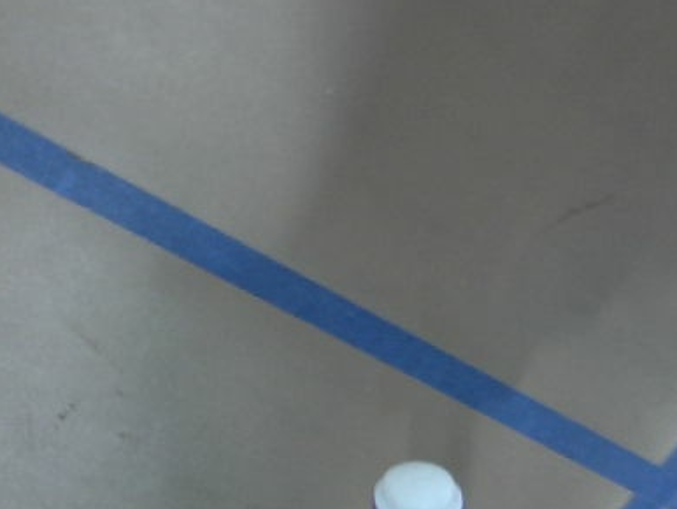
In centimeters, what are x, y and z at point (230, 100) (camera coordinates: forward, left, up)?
(17.0, 2.2, 3.2)

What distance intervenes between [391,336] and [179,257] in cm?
5.3

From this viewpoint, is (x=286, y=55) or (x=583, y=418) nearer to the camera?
(x=286, y=55)

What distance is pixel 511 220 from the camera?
0.184 metres

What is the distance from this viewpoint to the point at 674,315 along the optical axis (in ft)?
0.642

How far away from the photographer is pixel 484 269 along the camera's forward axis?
18.8cm

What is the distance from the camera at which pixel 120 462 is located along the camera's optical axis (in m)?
0.202

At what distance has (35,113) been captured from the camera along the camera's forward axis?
0.552ft

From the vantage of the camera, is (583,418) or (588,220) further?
(583,418)

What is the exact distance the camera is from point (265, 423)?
0.200 meters

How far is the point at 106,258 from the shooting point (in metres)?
0.181

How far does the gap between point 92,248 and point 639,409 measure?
14.0 centimetres

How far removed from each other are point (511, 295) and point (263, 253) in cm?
5.9

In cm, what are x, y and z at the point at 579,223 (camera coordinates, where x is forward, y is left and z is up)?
(18.5, -5.5, 0.7)

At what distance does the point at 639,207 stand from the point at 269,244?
0.084 m

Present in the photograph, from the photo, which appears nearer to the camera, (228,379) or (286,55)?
(286,55)

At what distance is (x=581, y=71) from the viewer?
17.2 cm

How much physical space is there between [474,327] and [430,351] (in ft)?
0.040

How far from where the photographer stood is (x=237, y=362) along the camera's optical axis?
19.3 centimetres

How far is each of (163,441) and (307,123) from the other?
87mm

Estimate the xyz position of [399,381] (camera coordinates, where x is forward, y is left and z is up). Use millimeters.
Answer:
(198, -15, -31)
